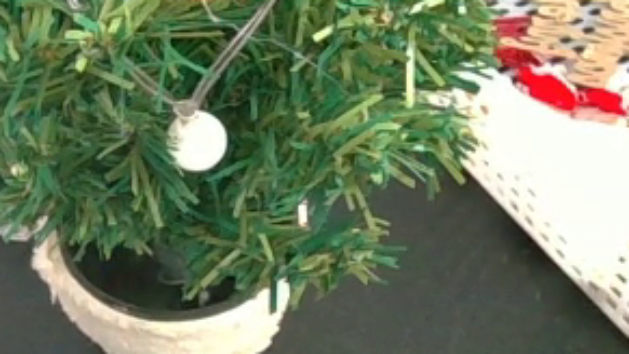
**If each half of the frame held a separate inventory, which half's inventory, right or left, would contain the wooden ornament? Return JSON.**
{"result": "right"}

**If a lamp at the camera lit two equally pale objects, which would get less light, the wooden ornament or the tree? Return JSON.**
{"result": "the wooden ornament"}

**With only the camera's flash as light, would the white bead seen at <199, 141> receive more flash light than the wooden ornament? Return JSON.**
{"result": "yes"}

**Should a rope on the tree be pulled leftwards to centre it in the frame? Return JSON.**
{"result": "no"}

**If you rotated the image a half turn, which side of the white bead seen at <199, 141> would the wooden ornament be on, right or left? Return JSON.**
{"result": "left"}

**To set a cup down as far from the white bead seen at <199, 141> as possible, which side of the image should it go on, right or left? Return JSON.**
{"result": "right"}

